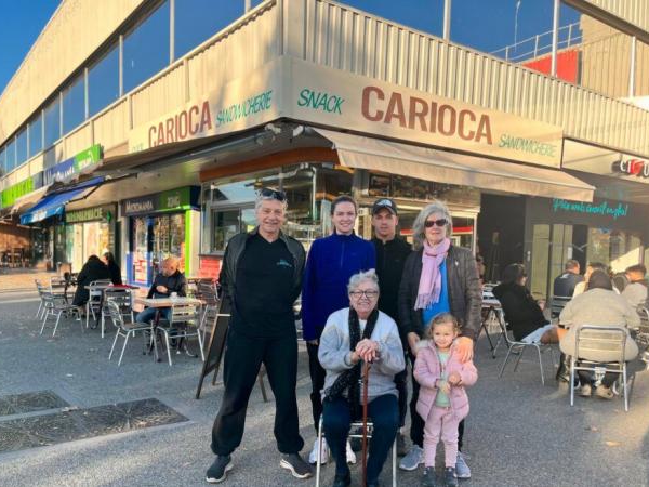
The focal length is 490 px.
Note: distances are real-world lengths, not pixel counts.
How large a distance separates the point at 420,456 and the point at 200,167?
8.17 meters

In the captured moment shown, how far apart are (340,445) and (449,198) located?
744cm

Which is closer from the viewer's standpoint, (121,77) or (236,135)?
(236,135)

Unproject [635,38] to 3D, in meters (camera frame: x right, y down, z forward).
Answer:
(7.67, -5.06, 12.36)

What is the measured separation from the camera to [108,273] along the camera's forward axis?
8.93 metres

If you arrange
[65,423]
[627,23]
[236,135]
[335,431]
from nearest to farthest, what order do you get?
[335,431] → [65,423] → [236,135] → [627,23]

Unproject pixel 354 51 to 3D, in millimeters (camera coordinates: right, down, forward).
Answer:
(429, -2782, 7157)

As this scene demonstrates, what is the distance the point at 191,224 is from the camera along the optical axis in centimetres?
1211

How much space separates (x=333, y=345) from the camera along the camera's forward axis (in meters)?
3.03

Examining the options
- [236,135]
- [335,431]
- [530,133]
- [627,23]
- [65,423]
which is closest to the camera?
[335,431]

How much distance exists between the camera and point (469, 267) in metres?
3.30

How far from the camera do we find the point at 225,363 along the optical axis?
3159mm

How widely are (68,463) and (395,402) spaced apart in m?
2.21

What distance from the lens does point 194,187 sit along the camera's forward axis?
40.3 ft

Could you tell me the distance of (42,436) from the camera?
3674mm

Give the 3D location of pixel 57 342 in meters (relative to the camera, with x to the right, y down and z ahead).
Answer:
(-3.87, 1.44, 7.07)

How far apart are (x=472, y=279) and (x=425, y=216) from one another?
52 cm

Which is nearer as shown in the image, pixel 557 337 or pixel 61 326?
pixel 557 337

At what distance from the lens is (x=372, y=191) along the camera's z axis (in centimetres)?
819

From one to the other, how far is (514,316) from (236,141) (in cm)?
482

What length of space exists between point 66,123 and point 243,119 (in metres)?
12.5

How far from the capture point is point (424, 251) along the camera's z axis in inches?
132

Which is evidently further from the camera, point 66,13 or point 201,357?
point 66,13
